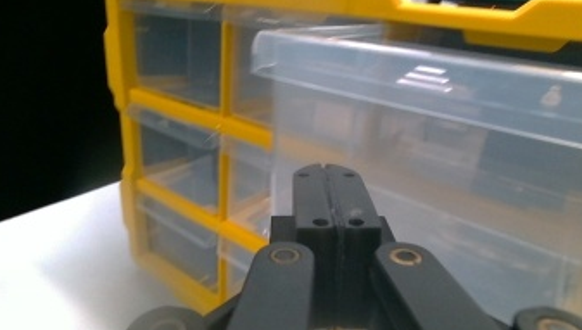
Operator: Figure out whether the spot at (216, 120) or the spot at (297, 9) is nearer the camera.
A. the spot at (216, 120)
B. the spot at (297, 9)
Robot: B
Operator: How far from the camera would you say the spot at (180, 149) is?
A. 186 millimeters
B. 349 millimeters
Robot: B
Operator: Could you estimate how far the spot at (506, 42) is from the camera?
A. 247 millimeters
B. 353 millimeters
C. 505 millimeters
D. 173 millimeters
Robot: D
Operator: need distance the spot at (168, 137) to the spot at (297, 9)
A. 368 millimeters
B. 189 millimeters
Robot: B
